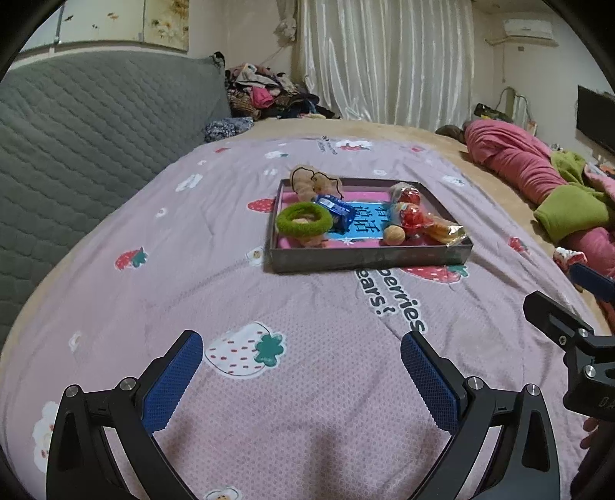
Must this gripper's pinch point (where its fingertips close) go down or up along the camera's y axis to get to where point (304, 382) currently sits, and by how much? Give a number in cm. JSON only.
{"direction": "down", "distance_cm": 6.7}

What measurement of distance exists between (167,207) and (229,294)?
0.301 meters

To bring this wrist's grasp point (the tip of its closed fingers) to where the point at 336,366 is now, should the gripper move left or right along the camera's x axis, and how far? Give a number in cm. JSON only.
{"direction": "right", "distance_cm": 2.9}

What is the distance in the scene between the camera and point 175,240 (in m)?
0.344

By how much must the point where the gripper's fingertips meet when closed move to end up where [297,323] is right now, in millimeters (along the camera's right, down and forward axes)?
(-6, 26, 108)

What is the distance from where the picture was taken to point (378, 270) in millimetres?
306

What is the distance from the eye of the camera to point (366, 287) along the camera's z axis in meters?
0.283

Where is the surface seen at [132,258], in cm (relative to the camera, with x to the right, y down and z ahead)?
(-27.0, -0.8, 30.5)

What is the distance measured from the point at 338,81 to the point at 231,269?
8.119 ft

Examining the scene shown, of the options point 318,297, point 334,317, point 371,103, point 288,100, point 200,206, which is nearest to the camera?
point 334,317

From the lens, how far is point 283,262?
0.989 feet

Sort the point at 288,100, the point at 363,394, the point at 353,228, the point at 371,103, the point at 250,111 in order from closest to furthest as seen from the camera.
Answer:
the point at 363,394, the point at 353,228, the point at 250,111, the point at 288,100, the point at 371,103

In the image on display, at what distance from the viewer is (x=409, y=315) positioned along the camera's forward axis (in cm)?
23.9

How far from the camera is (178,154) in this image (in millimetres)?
822

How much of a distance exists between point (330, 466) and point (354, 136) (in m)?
1.105

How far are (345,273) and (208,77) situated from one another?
151.7 cm

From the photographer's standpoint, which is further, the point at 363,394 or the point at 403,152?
the point at 403,152

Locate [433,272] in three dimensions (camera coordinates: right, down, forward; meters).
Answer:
(0.179, 0.012, 0.295)

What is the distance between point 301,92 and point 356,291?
91.70 inches

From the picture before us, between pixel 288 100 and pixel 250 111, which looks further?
pixel 288 100

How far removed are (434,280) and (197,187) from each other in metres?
0.514

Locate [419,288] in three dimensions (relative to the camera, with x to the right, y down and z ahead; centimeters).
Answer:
(14.3, 3.0, 27.1)

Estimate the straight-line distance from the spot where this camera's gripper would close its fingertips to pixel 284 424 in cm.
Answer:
9.6

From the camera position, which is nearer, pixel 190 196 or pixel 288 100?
pixel 190 196

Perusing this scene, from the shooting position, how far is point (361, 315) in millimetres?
245

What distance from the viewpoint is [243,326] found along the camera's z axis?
0.231m

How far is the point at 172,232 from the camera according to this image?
36.0cm
